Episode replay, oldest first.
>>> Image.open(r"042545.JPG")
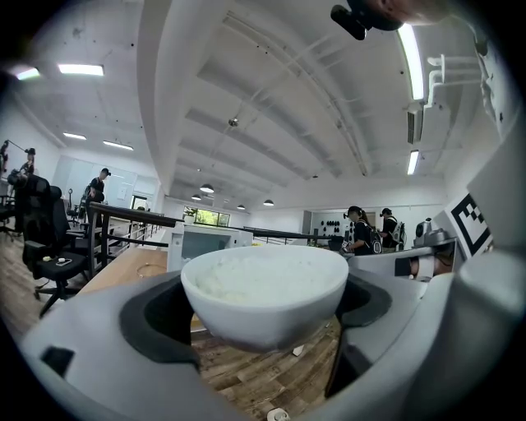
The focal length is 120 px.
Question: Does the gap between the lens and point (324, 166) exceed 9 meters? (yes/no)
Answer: No.

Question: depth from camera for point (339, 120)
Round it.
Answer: It's roughly 2.0 meters from the lens.

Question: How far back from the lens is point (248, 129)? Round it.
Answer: Estimated at 3.1 meters.

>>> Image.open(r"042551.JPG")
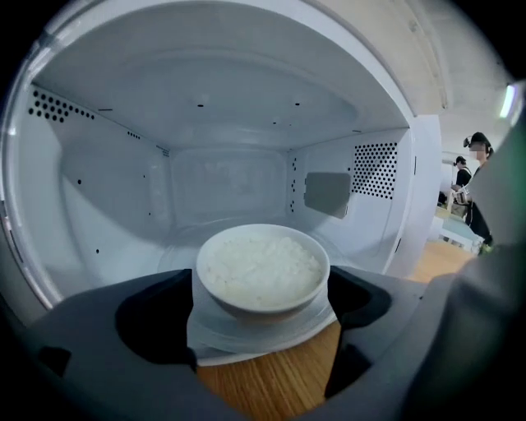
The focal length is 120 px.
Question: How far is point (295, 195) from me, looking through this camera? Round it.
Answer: The camera is 0.3 meters from point (295, 195).

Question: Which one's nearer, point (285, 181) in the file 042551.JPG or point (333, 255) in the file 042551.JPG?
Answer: Point (333, 255) in the file 042551.JPG is nearer the lens.

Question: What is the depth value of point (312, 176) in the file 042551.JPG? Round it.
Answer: Maybe 0.2 meters.

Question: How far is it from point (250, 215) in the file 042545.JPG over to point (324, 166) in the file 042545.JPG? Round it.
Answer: About 4.3 meters apart.

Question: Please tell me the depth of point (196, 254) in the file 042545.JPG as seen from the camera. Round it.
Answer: Close to 0.8 meters.

